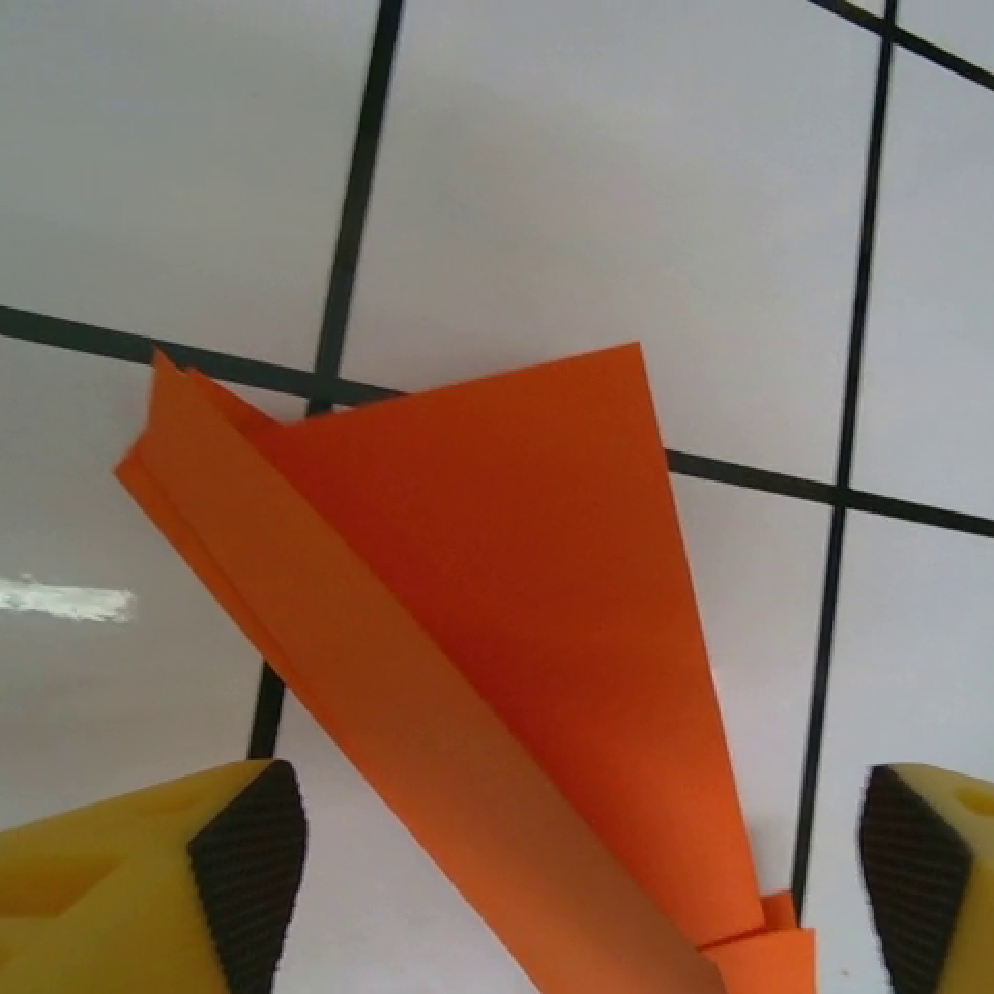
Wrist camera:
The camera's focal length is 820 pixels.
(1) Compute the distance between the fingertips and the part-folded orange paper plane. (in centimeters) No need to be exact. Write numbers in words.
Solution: Four centimetres.
